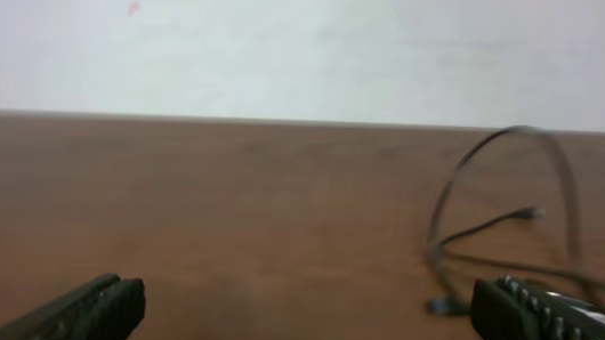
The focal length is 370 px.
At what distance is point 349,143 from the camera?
1.874ft

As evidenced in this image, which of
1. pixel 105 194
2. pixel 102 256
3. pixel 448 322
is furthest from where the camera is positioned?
pixel 105 194

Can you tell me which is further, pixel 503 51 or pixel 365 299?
pixel 503 51

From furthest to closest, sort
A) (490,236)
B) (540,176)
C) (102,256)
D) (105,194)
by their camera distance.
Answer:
(540,176), (105,194), (490,236), (102,256)

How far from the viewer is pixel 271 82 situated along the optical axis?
587 millimetres

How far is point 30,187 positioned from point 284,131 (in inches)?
13.47

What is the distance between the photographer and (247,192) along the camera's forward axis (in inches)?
17.49

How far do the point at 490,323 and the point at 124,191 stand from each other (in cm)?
42.7

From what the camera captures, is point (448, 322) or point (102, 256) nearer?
point (448, 322)

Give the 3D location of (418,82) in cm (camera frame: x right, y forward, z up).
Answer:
(19.0, 60.0, 14.3)

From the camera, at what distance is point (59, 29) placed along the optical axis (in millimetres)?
533

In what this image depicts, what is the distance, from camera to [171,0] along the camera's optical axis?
0.52 m

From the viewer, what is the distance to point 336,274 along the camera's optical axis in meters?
0.34

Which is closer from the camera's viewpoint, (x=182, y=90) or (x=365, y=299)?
(x=365, y=299)

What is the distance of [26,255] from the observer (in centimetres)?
34.2

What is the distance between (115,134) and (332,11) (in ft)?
1.22

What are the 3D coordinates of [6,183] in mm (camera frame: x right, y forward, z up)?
(-349, 440, -15)

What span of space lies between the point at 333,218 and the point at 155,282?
188 mm

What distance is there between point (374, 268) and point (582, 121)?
1.878ft

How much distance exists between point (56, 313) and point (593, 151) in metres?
0.73

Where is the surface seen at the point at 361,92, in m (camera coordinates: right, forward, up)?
(0.096, 0.604, 0.126)

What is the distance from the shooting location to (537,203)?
1.463 ft

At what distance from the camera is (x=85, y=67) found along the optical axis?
1.843 ft
